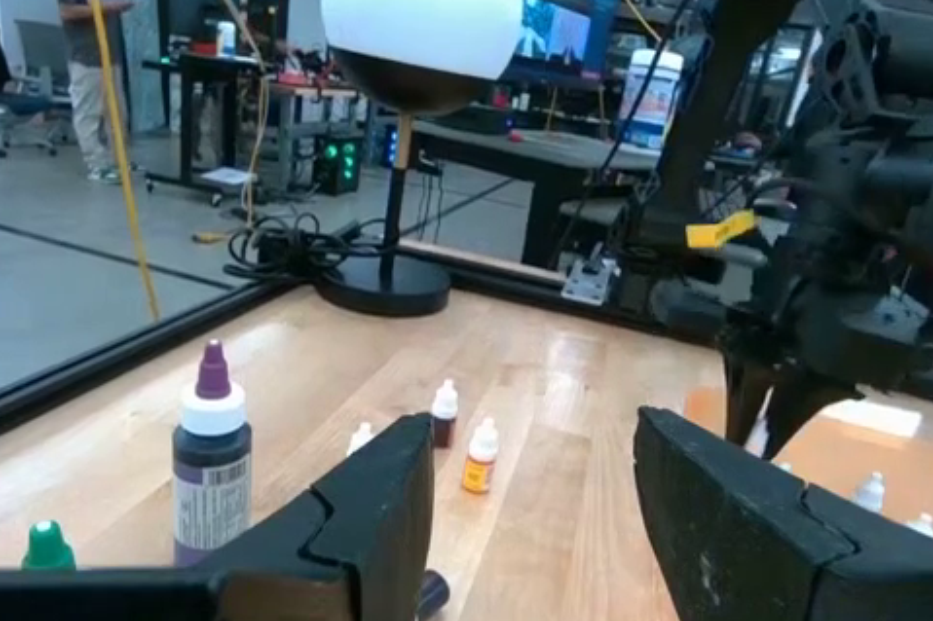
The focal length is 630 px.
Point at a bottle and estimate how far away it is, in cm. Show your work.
Location: (213, 438)
Endpoints: (174, 453), (250, 453)
Size in the image = 250 - 174 = 76 px
True size ≈ 3.2 cm
Distance from the camera = focal length * true size / size in the image = 630 * 3.2 / 76 = 26.5 cm
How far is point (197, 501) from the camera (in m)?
0.280
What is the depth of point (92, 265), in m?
3.059
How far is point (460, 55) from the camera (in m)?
0.575
